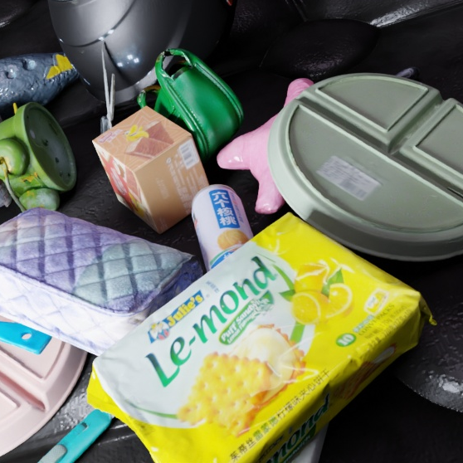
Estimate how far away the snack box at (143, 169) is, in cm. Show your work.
Opposite edges: (121, 120), (184, 218)
Real span ≈ 12.8 cm
Span in the image = √((184 - 121)² + (218 - 120)²) = 117 px
Focal length ≈ 760 px
Distance = focal length × real span / span in the image = 760 × 12.8 / 117 = 83.1 cm
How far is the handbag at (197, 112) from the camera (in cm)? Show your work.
Opposite edges: (157, 58), (232, 138)
Real span ≈ 12.4 cm
Span in the image = √((232 - 157)² + (138 - 58)²) = 110 px
Distance = focal length × real span / span in the image = 760 × 12.4 / 110 = 85.7 cm
